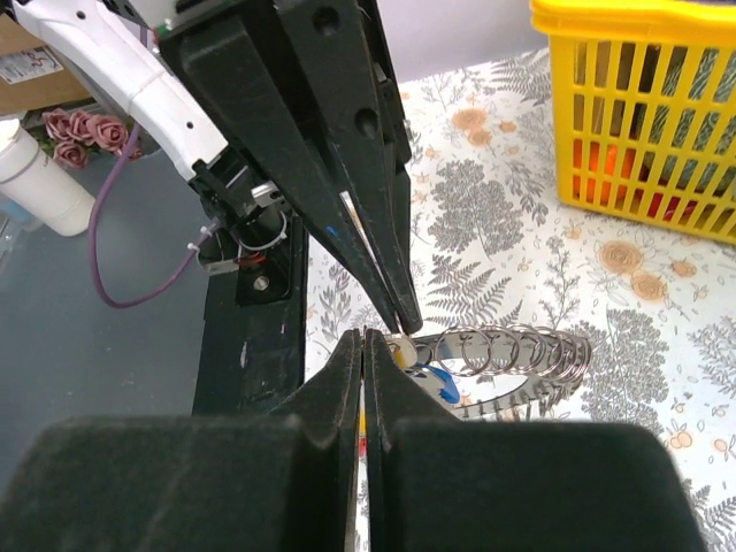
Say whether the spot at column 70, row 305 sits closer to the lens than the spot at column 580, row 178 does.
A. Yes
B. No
B

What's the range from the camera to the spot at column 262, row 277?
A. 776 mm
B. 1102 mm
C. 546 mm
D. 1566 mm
C

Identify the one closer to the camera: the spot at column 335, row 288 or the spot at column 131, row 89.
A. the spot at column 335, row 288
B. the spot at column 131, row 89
B

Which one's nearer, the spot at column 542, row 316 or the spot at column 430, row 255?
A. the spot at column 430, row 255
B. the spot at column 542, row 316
B

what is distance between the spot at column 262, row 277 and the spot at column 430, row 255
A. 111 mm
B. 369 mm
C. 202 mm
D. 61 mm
C

